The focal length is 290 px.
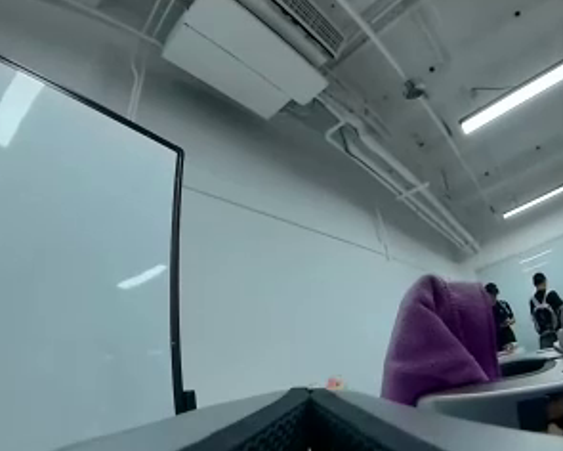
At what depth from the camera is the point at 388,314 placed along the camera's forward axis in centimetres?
249.6

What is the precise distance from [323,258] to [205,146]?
3.934 feet

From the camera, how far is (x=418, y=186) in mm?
2923

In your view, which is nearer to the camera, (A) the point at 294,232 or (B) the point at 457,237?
(A) the point at 294,232

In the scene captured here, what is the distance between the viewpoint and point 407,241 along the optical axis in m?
3.586

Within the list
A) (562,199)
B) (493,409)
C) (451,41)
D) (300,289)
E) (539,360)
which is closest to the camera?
(493,409)

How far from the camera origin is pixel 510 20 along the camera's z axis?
2105mm

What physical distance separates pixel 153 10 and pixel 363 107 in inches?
75.42

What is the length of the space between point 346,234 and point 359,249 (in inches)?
8.32

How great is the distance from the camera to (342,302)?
2127 mm

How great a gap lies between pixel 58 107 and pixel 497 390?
771 mm

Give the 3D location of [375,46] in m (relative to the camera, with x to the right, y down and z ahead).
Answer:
(0.873, -1.740, 2.481)

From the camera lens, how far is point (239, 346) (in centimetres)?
140.2

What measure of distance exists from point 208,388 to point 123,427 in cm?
92.2

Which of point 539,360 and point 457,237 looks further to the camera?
point 457,237

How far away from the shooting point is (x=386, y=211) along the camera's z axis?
3.524 metres

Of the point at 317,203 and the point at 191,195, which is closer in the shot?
the point at 191,195

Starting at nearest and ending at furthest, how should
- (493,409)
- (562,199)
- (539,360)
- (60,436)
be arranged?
(493,409) < (539,360) < (60,436) < (562,199)

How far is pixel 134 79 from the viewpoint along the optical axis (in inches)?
62.34

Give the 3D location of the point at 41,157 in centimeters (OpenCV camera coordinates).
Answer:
(-44.6, -13.1, 45.2)

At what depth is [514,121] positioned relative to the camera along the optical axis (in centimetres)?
333.8

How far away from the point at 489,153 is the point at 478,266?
2188mm

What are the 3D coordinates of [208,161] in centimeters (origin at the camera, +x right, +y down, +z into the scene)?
(-47.4, -42.0, 185.8)
